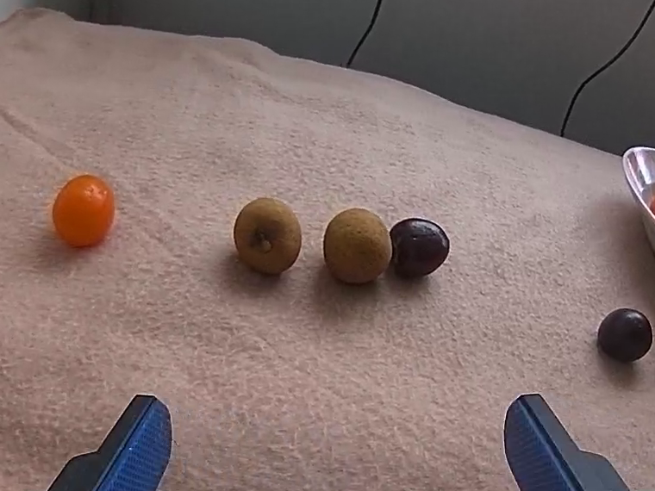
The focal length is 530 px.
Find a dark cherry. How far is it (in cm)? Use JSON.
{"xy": [417, 242], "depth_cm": 20.8}
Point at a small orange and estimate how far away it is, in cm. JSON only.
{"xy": [82, 211], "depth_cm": 17.2}
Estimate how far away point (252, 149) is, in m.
0.250
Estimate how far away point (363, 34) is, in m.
0.459
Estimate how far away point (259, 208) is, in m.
0.188
